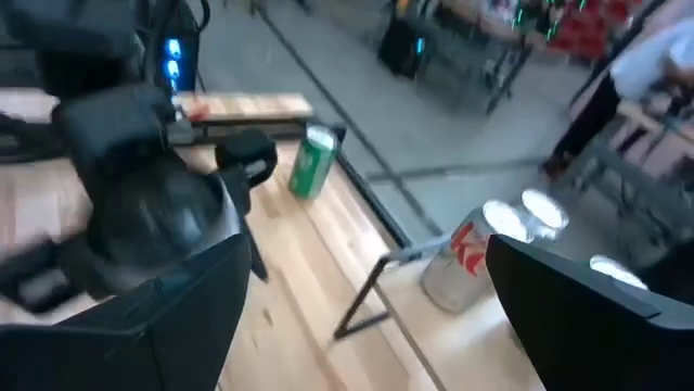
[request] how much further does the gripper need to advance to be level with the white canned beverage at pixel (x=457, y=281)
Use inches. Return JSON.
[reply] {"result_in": 8}
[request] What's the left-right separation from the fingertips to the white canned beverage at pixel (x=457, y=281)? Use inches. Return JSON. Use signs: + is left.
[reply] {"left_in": -4}
